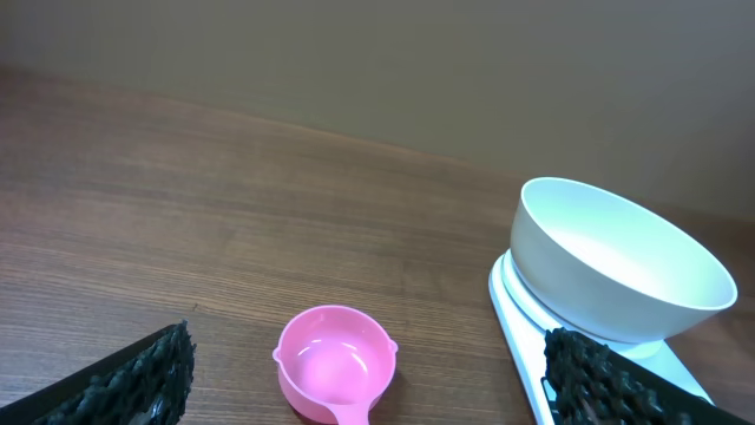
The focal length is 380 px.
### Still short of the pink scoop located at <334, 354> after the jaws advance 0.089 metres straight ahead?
Yes.

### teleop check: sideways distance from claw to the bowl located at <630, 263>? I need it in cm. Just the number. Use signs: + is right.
23.9

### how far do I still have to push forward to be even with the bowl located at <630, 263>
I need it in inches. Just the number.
9.1

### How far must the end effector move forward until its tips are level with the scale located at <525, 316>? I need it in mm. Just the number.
175

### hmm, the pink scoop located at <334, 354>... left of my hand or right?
left

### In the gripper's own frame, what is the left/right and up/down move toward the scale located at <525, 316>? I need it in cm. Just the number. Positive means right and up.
(12.2, -14.3)

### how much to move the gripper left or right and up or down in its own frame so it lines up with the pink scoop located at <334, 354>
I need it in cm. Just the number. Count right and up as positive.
(-3.0, -13.1)

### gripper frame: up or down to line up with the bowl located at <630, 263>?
down

